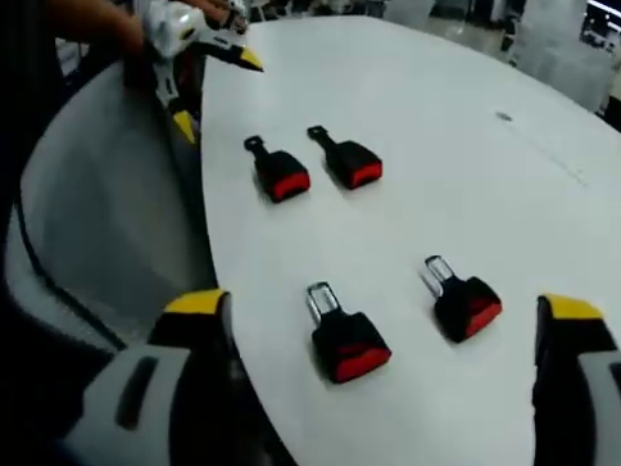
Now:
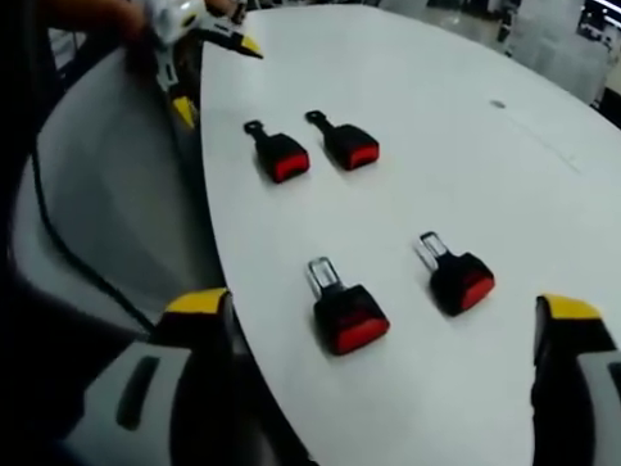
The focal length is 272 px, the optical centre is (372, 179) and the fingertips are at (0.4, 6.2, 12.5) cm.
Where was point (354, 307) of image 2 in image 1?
[355, 335]
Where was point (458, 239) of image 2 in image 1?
[465, 262]
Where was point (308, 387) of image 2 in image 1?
[308, 413]
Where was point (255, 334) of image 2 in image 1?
[254, 360]
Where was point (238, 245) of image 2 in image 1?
[236, 268]
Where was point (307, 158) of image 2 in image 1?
[307, 177]
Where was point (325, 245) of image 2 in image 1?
[326, 268]
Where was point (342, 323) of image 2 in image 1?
[342, 351]
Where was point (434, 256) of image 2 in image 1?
[439, 280]
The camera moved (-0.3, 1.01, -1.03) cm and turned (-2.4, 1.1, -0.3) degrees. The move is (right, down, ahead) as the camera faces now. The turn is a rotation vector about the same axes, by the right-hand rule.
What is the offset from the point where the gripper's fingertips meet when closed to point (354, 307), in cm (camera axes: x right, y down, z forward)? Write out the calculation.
In image 1: (355, 335)
Lens distortion: too large to triangulate
Depth: about 19.1 cm
Right of the camera: about -1.4 cm
Down from the camera: about 9.8 cm
Offset = (right, down, depth) - fingertips = (-1.4, 9.8, 19.1) - (0.4, 6.2, 12.5) = (-1.8, 3.6, 6.6) cm
Would the fingertips close on that exact spot? no
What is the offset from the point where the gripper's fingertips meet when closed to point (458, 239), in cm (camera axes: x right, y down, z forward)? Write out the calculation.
In image 1: (465, 262)
Lens distortion: too large to triangulate
Depth: about 28.1 cm
Right of the camera: about 9.4 cm
Down from the camera: about 6.5 cm
Offset = (right, down, depth) - fingertips = (9.4, 6.5, 28.1) - (0.4, 6.2, 12.5) = (9.0, 0.3, 15.6) cm
Would the fingertips close on that exact spot? no
